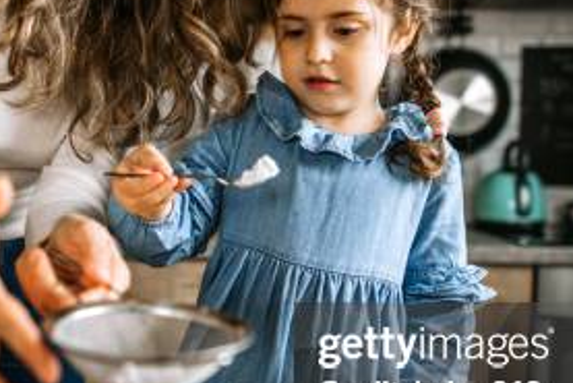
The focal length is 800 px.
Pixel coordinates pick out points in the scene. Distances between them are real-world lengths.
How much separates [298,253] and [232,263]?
11 cm

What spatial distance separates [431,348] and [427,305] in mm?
220

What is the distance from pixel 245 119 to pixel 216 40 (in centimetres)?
15

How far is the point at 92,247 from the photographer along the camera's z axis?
77cm

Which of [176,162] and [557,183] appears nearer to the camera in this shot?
[176,162]

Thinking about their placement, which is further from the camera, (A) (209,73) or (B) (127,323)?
(A) (209,73)

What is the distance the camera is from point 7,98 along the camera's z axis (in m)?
1.23

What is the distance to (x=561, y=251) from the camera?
251 centimetres

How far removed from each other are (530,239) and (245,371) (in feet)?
5.44

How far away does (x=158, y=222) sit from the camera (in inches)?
47.3

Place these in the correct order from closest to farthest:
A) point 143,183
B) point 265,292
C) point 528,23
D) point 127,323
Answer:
point 127,323, point 143,183, point 265,292, point 528,23

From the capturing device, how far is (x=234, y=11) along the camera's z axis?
1366 millimetres

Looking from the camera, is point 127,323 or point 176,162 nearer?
point 127,323

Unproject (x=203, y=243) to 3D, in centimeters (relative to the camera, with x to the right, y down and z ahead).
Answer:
(-14, 9, 138)

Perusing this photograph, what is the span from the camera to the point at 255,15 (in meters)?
1.40

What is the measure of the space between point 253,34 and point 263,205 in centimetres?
31

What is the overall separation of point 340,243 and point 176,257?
0.26 metres

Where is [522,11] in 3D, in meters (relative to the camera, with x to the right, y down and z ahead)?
(0.89, -0.69, 3.27)

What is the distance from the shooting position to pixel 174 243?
4.13ft

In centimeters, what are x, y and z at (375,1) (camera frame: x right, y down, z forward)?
(14, -30, 132)

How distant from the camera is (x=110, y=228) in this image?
1.23 metres

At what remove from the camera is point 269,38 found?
4.84 feet

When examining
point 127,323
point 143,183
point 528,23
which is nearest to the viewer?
point 127,323
